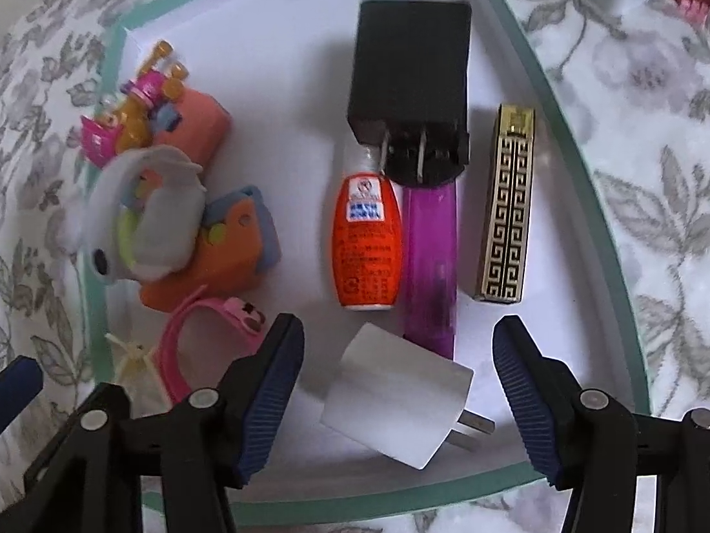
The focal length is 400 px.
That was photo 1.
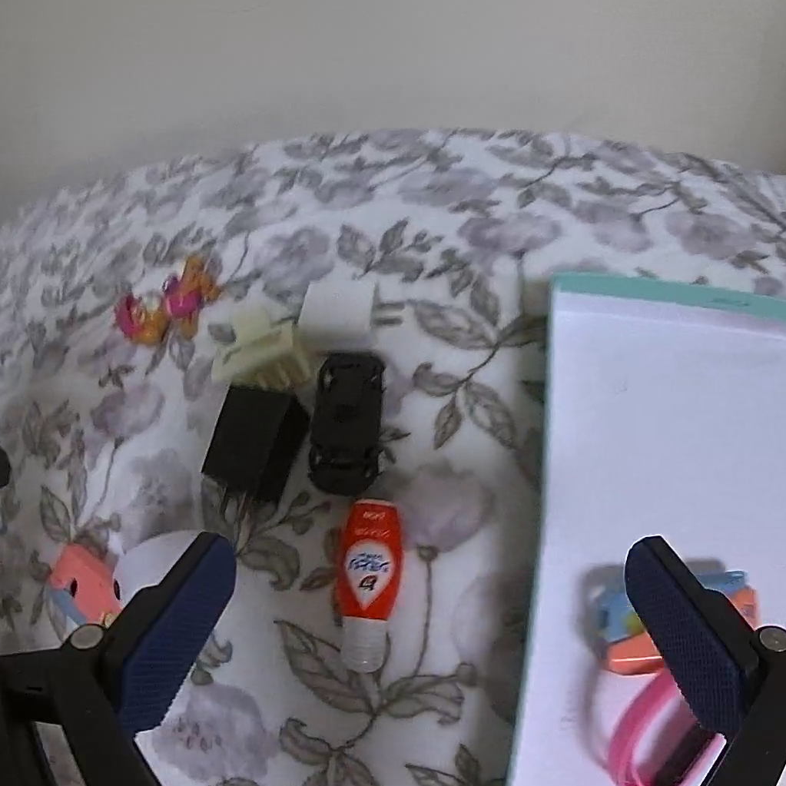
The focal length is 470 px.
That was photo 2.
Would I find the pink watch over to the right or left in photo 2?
right
